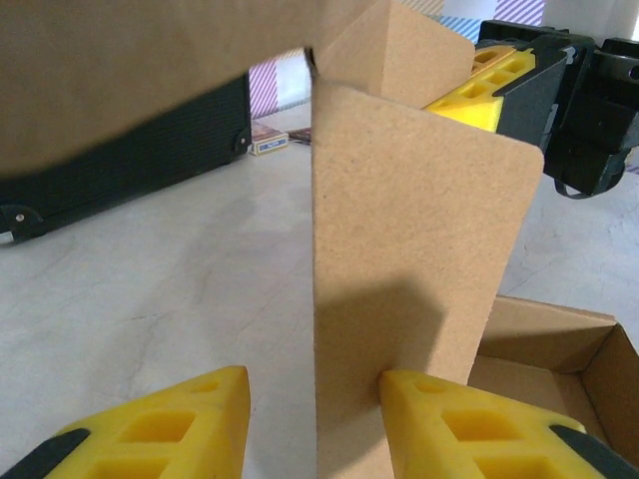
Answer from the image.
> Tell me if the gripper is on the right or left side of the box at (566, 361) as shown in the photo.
left
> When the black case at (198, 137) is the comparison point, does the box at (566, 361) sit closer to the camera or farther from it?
closer
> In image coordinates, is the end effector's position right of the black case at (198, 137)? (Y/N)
Y
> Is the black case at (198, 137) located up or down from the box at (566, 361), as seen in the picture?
up
